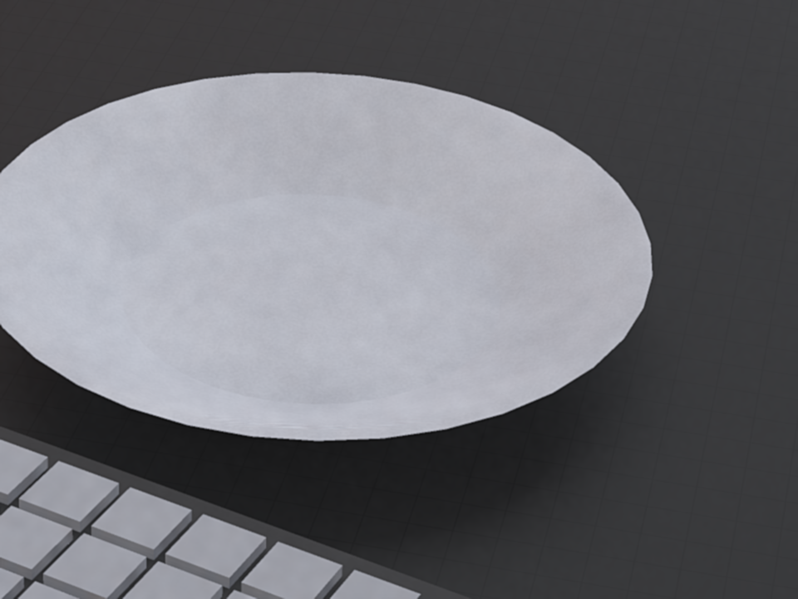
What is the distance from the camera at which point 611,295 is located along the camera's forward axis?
670 millimetres

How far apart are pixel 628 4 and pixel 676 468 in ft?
0.794

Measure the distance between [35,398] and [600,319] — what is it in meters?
0.141

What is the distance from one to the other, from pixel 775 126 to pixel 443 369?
16.9 cm

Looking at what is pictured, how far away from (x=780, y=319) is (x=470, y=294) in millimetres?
82

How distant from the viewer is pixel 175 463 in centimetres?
63.4

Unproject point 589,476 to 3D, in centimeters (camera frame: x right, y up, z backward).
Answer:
(4.6, -4.2, -63.7)

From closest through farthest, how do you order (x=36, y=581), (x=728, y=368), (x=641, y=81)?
(x=36, y=581) < (x=728, y=368) < (x=641, y=81)

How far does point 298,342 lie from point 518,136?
100 millimetres

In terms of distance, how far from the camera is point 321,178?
733mm

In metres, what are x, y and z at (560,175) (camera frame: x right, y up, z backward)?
(0.044, 0.033, -0.718)

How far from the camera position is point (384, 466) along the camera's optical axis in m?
0.637

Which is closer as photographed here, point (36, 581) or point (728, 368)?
point (36, 581)

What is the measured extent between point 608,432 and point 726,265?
8.6 centimetres

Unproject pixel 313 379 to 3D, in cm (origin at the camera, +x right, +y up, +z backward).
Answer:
(-2.1, -2.0, -65.8)

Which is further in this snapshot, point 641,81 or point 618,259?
point 641,81

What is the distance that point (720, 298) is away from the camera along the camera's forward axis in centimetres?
70.4

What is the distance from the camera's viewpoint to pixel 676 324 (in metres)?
0.693

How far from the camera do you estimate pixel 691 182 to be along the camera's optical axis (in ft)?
2.471

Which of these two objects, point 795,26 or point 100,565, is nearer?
point 100,565

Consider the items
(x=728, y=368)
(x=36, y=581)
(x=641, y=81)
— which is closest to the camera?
(x=36, y=581)

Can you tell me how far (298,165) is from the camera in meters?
0.735

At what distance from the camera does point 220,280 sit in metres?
0.693
